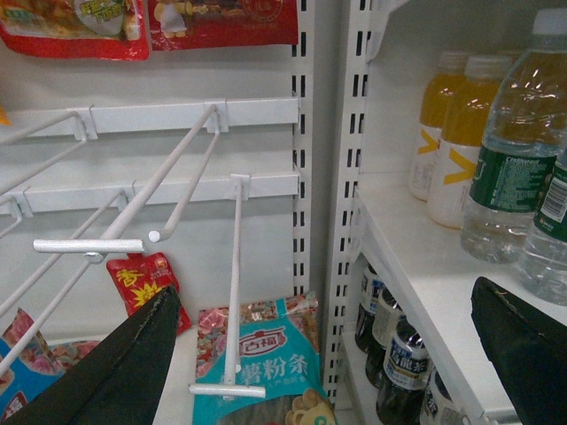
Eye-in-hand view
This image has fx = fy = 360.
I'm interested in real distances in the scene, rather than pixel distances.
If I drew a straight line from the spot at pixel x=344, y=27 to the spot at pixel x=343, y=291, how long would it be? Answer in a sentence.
Measured point to point, the spot at pixel x=344, y=27 and the spot at pixel x=343, y=291 are 41.9 cm apart.

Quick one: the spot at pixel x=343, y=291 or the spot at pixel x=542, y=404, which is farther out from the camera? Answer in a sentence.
Seen from the camera, of the spot at pixel x=542, y=404 and the spot at pixel x=343, y=291 the further one is the spot at pixel x=343, y=291.

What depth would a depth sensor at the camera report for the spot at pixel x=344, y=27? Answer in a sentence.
The distance between the lens and the spot at pixel x=344, y=27 is 43.5 cm.

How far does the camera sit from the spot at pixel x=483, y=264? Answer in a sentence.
The image puts the spot at pixel x=483, y=264 at a depth of 37.0 cm.

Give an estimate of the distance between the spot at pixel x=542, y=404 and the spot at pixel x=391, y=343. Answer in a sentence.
The spot at pixel x=391, y=343 lies at a distance from the spot at pixel x=542, y=404 of about 40.5 cm.

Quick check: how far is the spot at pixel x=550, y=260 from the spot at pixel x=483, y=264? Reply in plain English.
Straight-line distance, the spot at pixel x=550, y=260 to the spot at pixel x=483, y=264: 7.3 cm.

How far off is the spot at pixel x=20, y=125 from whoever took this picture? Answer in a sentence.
The spot at pixel x=20, y=125 has a depth from the camera of 40.1 cm.

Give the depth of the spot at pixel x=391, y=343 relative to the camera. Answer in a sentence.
Looking through the camera, the spot at pixel x=391, y=343 is about 45.9 cm away.

